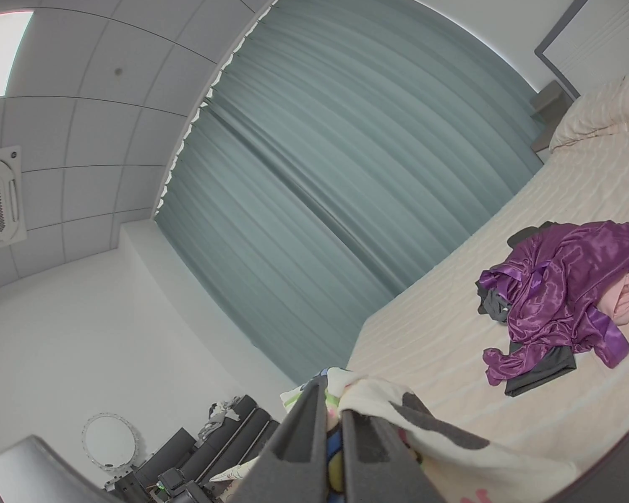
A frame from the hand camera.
(1) Report the depth value at point x=472, y=251.
Solution: 0.85 m
(2) camera to point x=277, y=139 distance pls
Solution: 1.63 m
(3) what depth is point x=149, y=231 at
Solution: 2.33 m
(4) More than 1 m between the camera and point x=228, y=110?
Solution: Yes
